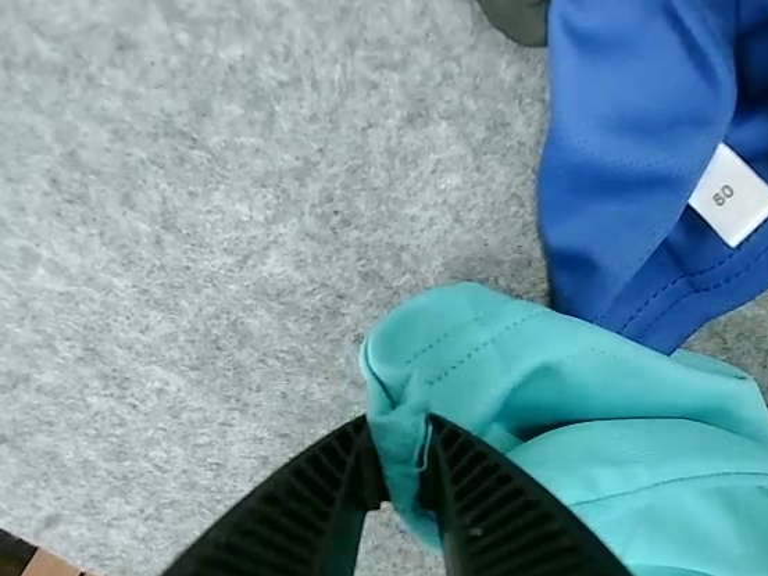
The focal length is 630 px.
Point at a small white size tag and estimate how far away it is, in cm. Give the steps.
Location: (735, 203)
Edge pixels: (705, 172), (758, 225)
Apparent size = √((758 − 705)² + (225 − 172)²) = 75 px
Physical size ≈ 1.6 cm
Depth = focal length × physical size ÷ apparent size = 630 × 1.6 ÷ 75 = 13.4 cm
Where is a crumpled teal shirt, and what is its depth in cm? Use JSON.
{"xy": [611, 417], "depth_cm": 16.1}
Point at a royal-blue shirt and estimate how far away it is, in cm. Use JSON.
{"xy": [653, 97], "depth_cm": 13.4}
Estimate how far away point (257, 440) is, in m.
0.20
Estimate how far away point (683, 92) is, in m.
0.13
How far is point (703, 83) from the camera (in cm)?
13.1
